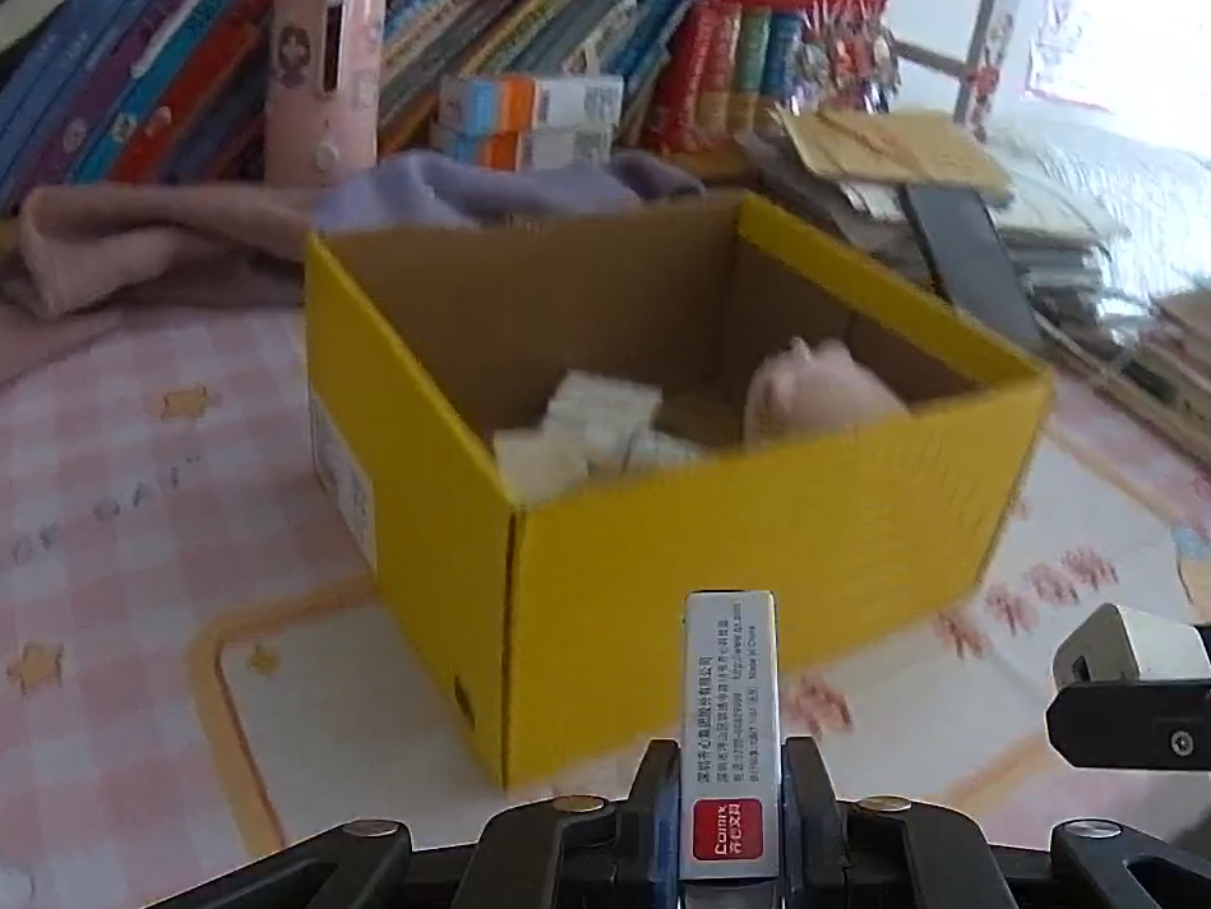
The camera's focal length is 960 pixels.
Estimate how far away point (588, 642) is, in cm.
27.7
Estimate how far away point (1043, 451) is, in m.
0.569
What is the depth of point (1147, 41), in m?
1.410
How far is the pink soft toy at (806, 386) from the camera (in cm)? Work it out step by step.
True span ~ 5.6 cm
Opposite edges: (747, 394), (879, 377)
Apparent span = sqrt((879 - 747)**2 + (394 - 377)**2) = 133 px
Depth = focal length * true span / apparent span = 960 * 5.6 / 133 = 40.4 cm
